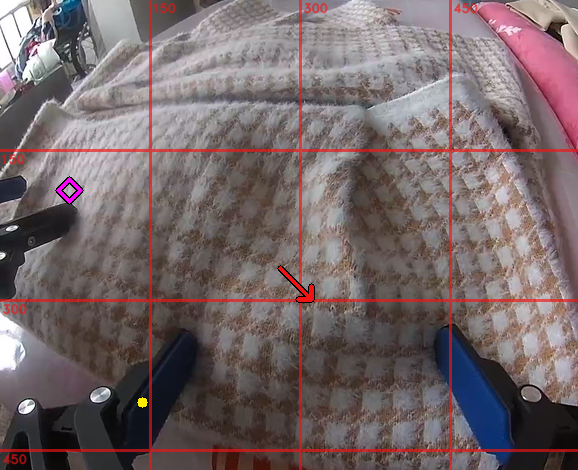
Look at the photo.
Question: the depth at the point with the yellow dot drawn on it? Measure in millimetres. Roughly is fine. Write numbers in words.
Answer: Sixty-seven millimetres.

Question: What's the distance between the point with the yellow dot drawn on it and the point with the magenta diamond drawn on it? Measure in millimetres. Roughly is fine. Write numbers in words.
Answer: One hundred fifty-one millimetres.

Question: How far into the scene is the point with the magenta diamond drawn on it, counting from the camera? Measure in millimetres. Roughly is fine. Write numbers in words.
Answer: One hundred fifty-five millimetres.

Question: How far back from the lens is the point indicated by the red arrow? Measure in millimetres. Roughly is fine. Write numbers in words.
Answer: One hundred five millimetres.

